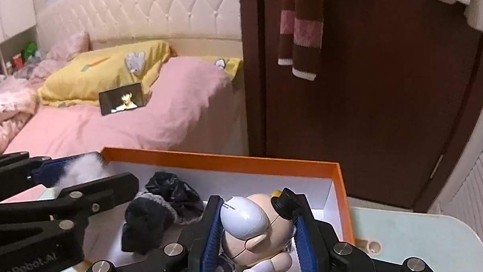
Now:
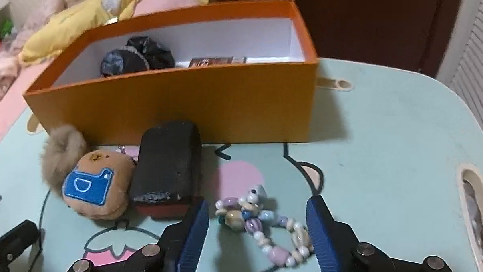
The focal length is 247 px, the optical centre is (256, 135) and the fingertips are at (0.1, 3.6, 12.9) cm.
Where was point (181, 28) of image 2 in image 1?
[214, 175]
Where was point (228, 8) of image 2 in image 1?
[268, 162]
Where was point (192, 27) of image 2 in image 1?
[226, 175]
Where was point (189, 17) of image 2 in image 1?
[224, 165]
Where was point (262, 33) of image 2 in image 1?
[300, 187]
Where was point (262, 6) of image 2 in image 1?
[304, 162]
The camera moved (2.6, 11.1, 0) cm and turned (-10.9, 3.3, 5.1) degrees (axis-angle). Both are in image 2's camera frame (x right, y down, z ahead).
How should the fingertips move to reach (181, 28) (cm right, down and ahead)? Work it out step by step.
Match in image 1: (214, 175)
Lens distortion: too large to triangulate
Depth by eye: about 24.7 cm
Right of the camera: about -8.3 cm
Down from the camera: about -11.8 cm
Offset = (right, down, depth) - fingertips = (-8.3, -11.8, 24.7) - (0.1, 3.6, 12.9) = (-8.4, -15.4, 11.8) cm
Between the fingers? no
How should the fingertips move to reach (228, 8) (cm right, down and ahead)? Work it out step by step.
Match in image 1: (268, 162)
Lens distortion: too large to triangulate
Depth by eye: about 23.0 cm
Right of the camera: about -2.8 cm
Down from the camera: about -13.1 cm
Offset = (right, down, depth) - fingertips = (-2.8, -13.1, 23.0) - (0.1, 3.6, 12.9) = (-2.9, -16.7, 10.1) cm
Between the fingers? no
